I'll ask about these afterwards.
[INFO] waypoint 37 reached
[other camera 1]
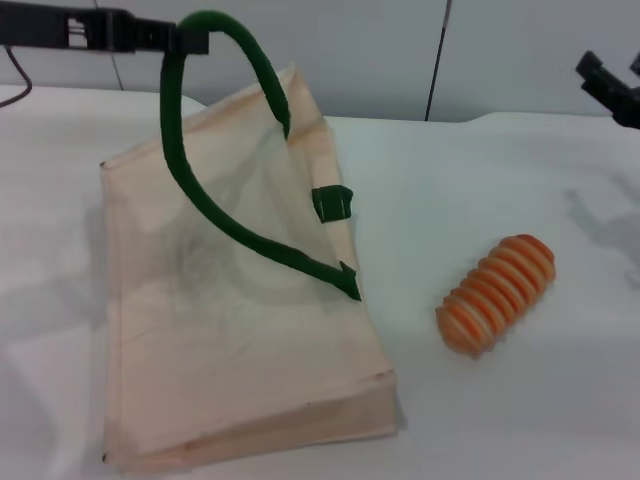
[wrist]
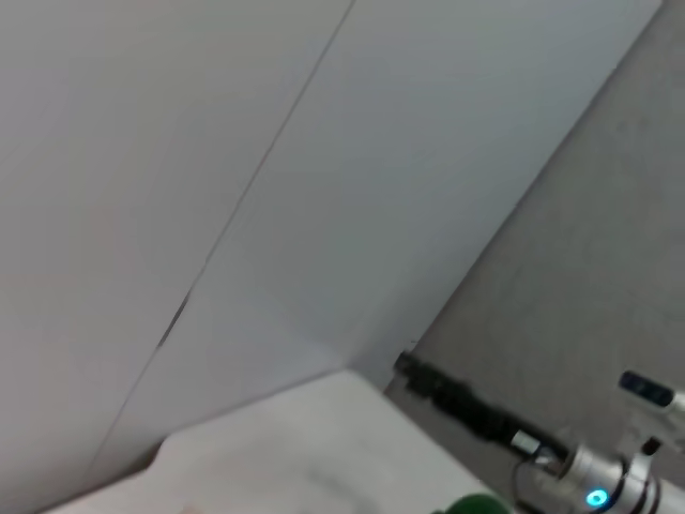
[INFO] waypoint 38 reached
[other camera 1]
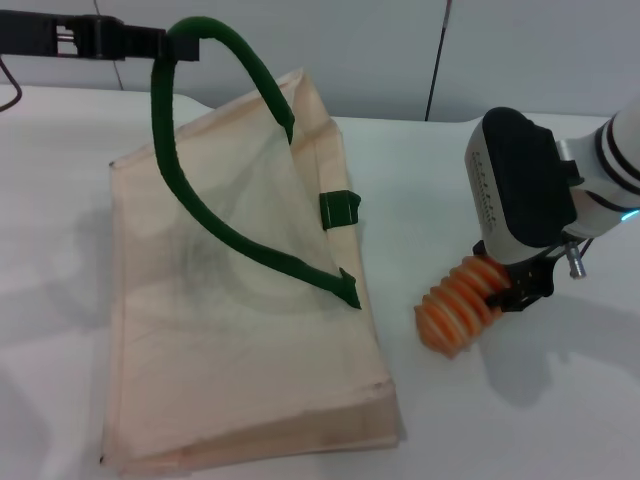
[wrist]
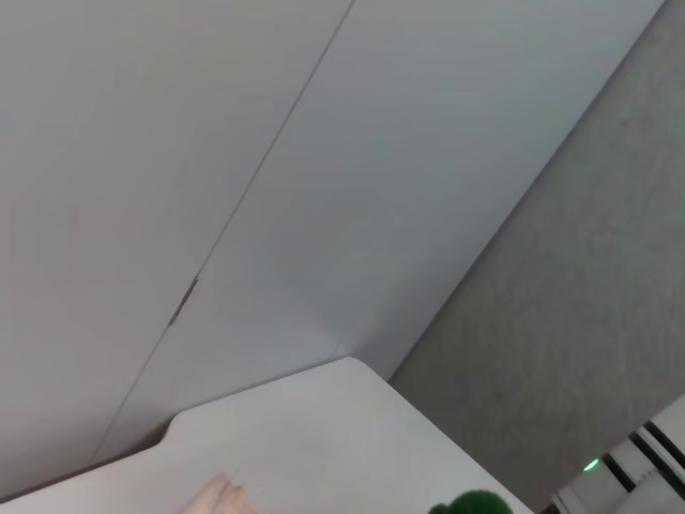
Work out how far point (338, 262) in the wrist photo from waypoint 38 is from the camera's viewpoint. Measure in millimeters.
663 millimeters.

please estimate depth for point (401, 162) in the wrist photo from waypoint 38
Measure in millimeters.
621 millimeters.

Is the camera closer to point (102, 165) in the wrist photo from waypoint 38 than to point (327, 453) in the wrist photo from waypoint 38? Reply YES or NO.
YES.

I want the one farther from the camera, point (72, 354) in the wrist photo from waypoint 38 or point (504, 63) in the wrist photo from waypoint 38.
Point (504, 63) in the wrist photo from waypoint 38.

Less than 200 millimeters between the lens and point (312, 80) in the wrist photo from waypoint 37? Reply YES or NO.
NO.

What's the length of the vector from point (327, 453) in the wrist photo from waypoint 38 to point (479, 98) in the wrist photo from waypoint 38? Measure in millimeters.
397 millimeters.

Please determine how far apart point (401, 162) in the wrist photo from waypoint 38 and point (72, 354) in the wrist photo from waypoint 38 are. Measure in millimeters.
341 millimeters.

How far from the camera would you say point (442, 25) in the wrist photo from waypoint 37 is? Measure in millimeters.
504 millimeters.

